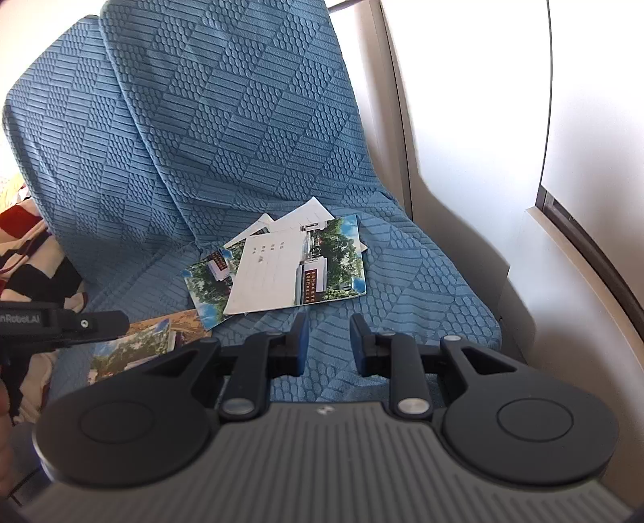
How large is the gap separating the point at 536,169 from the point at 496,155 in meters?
0.061

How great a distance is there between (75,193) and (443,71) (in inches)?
25.65

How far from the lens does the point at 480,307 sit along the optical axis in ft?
0.932

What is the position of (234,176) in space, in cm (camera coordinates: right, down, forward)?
(-14.5, -11.7, 44.0)

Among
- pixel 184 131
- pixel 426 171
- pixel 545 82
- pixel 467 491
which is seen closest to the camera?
pixel 467 491

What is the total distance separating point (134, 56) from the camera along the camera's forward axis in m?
0.294

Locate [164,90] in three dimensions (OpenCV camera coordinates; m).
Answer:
(-0.236, -0.233, 0.340)

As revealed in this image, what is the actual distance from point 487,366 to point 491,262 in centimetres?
36.2

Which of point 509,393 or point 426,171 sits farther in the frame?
point 426,171

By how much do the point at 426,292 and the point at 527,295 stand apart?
0.447 feet

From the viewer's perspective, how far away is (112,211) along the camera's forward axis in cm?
46.1

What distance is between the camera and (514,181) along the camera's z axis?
27.4cm

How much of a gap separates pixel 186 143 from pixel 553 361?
22.77 inches

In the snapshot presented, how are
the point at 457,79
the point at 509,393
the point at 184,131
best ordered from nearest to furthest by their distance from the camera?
1. the point at 509,393
2. the point at 457,79
3. the point at 184,131

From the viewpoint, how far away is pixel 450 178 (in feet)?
1.352

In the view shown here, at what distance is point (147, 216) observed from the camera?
0.481 meters

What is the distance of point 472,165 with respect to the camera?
0.341 meters

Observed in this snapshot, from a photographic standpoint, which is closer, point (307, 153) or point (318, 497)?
point (318, 497)

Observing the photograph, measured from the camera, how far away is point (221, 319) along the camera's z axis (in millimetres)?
364

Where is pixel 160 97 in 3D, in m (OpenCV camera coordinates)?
(-0.243, -0.225, 0.344)

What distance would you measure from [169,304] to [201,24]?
1.395ft

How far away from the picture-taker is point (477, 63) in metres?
0.237

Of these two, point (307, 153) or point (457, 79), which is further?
point (307, 153)
